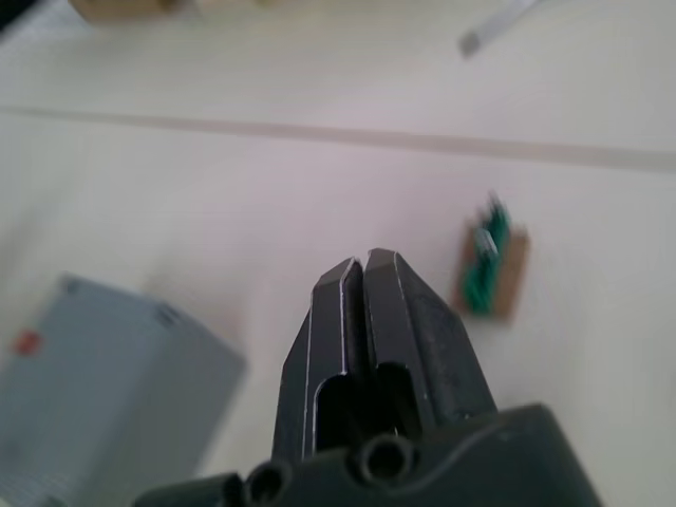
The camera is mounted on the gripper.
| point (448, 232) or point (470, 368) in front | point (470, 368) |
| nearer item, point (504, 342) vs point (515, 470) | point (515, 470) |
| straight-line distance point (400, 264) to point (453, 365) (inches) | 1 |
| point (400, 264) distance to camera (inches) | 3 |
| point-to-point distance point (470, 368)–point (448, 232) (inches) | 5 |
